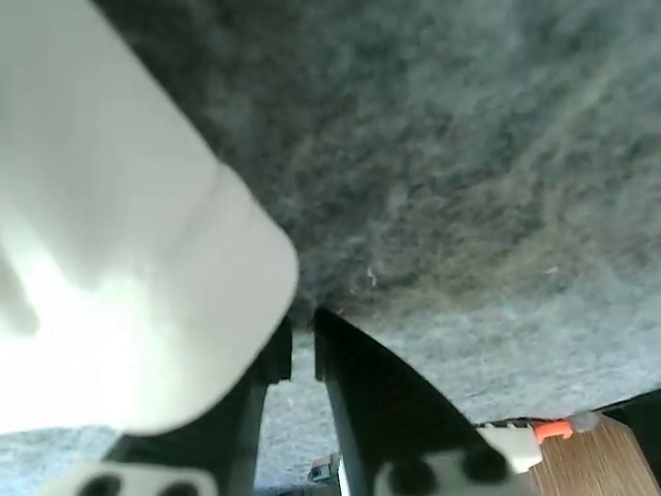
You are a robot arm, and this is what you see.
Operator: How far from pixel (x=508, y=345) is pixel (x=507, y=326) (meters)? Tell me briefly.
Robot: Around 0.018 metres, point to point.
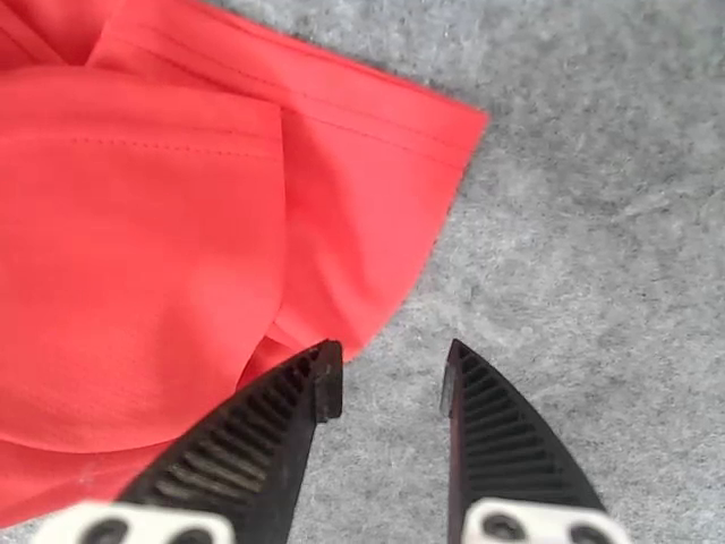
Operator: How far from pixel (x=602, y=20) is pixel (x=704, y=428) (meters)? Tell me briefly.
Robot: Around 0.168 metres, point to point.
